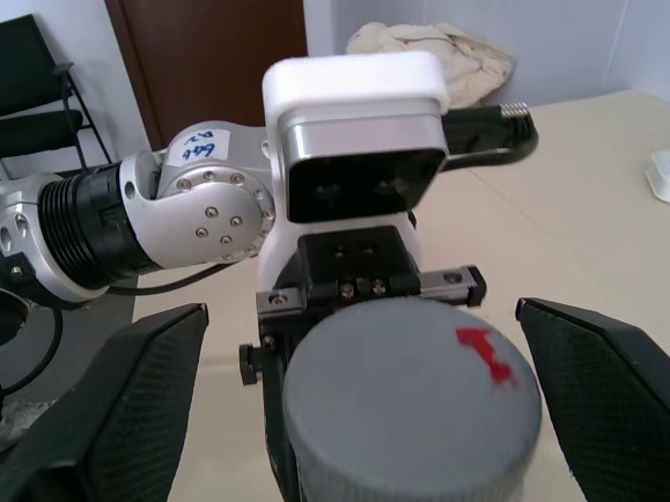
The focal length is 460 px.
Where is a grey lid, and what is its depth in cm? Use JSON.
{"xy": [403, 425], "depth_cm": 7.3}
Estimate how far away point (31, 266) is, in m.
0.21
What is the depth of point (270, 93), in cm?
10.9
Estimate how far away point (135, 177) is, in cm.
20.3
